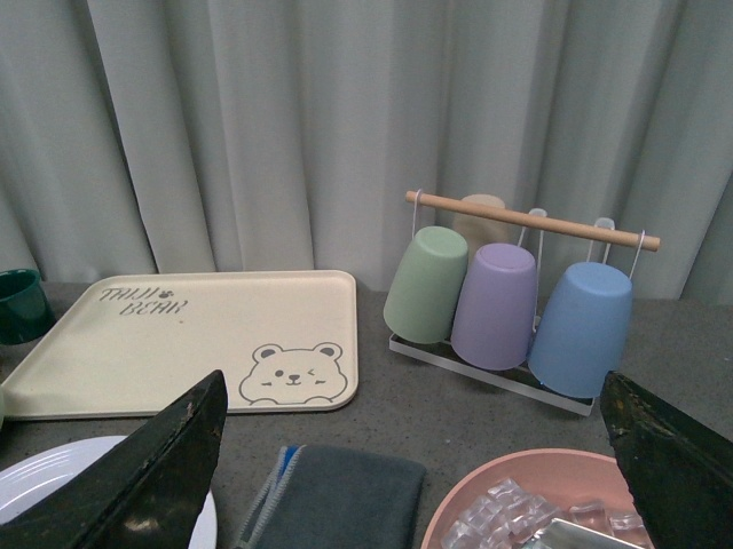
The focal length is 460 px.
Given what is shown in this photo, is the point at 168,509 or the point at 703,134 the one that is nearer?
the point at 168,509

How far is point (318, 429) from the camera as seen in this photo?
445mm

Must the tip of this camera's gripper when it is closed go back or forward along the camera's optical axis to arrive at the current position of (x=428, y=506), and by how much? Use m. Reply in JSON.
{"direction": "forward", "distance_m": 0.273}

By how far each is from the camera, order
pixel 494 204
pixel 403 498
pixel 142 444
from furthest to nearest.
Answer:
pixel 494 204 → pixel 403 498 → pixel 142 444

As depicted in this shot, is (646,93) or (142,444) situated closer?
(142,444)

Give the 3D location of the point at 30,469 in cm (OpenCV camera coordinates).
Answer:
(-29.4, 16.6, 39.4)

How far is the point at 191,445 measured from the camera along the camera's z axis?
8.2cm

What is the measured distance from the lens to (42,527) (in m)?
0.059

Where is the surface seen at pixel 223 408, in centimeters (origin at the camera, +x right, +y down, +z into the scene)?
(-3.1, 2.8, 9.8)

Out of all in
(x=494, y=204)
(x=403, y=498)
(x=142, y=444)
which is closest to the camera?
(x=142, y=444)

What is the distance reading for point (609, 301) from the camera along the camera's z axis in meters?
0.372

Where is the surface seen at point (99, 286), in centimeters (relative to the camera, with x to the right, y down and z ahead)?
(-39.4, 1.0, 66.6)

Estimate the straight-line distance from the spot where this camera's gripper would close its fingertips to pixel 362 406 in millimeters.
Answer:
389

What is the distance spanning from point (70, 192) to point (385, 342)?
459 mm

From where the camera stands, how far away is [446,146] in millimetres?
608

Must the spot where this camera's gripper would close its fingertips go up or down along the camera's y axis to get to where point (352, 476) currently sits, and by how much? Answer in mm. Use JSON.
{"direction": "down", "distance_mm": 142}

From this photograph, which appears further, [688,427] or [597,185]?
[597,185]

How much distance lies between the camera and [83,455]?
1.349ft

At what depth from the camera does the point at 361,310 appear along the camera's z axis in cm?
62.7

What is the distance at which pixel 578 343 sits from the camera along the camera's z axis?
0.391 m

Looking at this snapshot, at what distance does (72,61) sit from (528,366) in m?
0.610

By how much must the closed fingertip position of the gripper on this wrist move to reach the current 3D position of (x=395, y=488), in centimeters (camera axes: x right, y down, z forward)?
(1.6, 14.8, 26.9)

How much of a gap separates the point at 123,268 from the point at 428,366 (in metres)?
0.472

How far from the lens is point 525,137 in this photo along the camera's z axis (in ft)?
1.836

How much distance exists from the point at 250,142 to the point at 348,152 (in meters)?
0.123

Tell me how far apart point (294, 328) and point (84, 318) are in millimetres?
290

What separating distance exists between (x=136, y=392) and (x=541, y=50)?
587 mm
